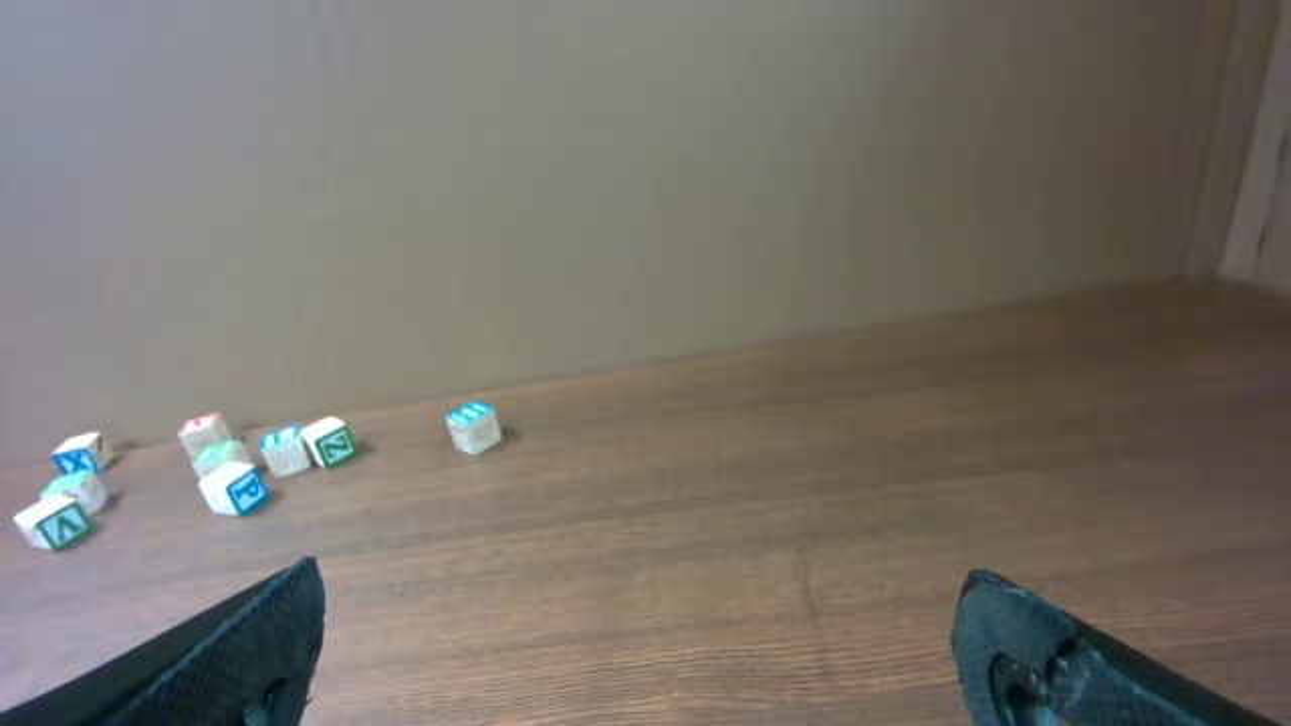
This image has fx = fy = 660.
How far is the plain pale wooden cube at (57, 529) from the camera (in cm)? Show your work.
Actual span ≈ 4.2 cm
Opposite edges: (39, 500), (68, 546)
Span in the image = √((68 − 39)² + (546 − 500)²) = 54 px
Distance = focal length × actual span ÷ span in the image = 660 × 4.2 ÷ 54 = 51.3 cm
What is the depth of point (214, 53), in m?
0.521
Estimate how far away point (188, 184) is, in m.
0.563
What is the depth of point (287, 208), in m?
0.575
